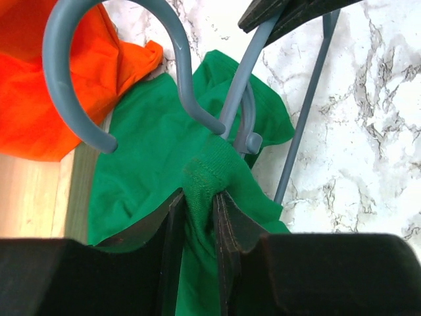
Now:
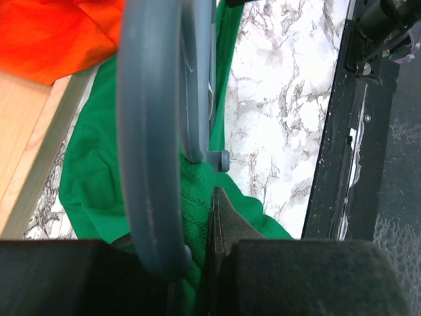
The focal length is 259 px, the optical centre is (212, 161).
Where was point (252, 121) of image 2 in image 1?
[318, 137]
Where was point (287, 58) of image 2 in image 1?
[358, 23]
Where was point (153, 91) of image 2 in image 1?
moved
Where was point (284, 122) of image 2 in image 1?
[370, 125]
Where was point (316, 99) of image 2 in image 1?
[420, 72]
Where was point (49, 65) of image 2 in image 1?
[51, 144]
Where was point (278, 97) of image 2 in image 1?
[352, 88]
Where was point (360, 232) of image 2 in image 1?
out of view
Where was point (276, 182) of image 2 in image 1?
[373, 221]
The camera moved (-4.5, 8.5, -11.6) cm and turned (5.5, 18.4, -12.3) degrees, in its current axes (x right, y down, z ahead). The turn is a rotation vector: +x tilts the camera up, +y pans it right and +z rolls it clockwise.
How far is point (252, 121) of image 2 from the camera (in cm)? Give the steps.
In image 1: (318, 137)
Lens distortion: small
With the camera's turn undone = (318, 137) rotated by (-5.5, -18.4, 12.3) degrees = (230, 176)
Disparity in y = 176 - 121 = 55 px
Pixels from centre = 176 - 161 = 15 px
Depth = (focal length * move down - pixels from centre * move ahead) / disparity = (259 * 8.5 - 15 * (-11.6)) / 55 = (2201.5 - (-174)) / 55 = 2375.5 / 55 = 43.2 cm
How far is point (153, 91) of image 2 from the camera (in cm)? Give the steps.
In image 1: it moved, so can't triangulate
Estimated depth: about 4.3 cm
